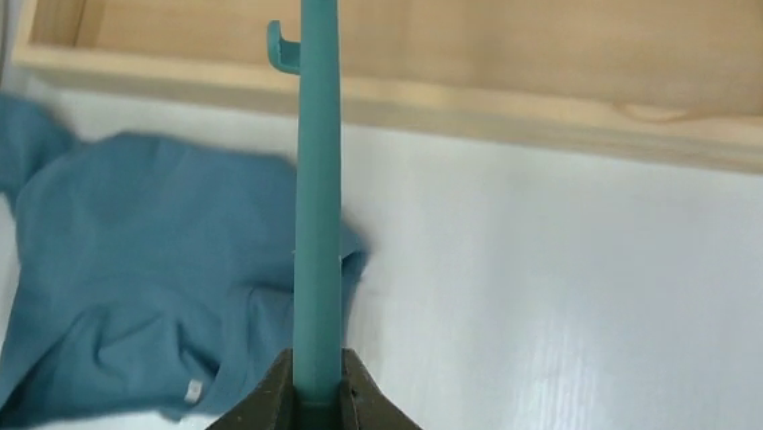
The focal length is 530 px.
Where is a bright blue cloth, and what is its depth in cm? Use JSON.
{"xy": [155, 300], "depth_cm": 39.9}
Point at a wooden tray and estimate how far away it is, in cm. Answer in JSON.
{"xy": [609, 54], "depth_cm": 35.7}
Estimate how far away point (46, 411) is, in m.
0.430
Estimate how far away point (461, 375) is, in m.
0.370
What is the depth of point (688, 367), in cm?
33.9
